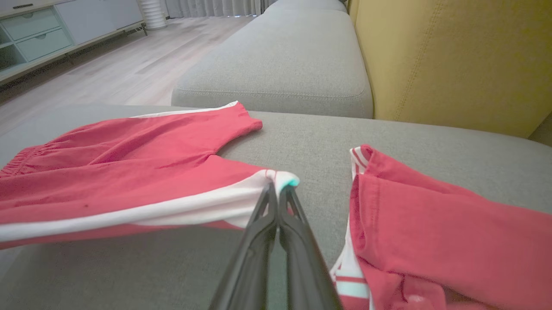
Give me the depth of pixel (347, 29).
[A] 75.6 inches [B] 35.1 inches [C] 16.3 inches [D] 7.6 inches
[B]
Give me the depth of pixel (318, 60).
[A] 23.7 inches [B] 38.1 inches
[A]
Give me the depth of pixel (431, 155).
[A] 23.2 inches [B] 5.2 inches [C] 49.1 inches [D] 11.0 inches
[D]
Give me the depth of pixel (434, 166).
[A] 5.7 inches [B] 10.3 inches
[B]
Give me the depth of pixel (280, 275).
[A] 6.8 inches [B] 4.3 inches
[A]
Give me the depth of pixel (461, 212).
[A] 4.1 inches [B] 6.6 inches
[B]
